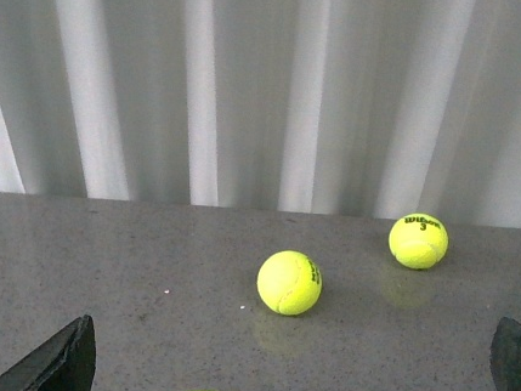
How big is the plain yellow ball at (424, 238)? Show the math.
Physical span ≈ 6.9 cm
Opposite edges: (392, 254), (445, 228)
Span in pixels = √((445 - 392)² + (254 - 228)²) = 59 px
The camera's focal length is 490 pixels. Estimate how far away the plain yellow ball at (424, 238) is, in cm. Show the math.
Distance from the camera = focal length · physical span / span in pixels = 490 · 6.9 / 59 = 57.3 cm
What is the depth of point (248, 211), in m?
0.719
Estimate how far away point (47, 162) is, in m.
0.730
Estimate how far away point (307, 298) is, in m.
0.494
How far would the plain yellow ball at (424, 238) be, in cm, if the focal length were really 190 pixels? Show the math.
Distance from the camera = focal length · physical span / span in pixels = 190 · 6.9 / 59 = 22.2 cm
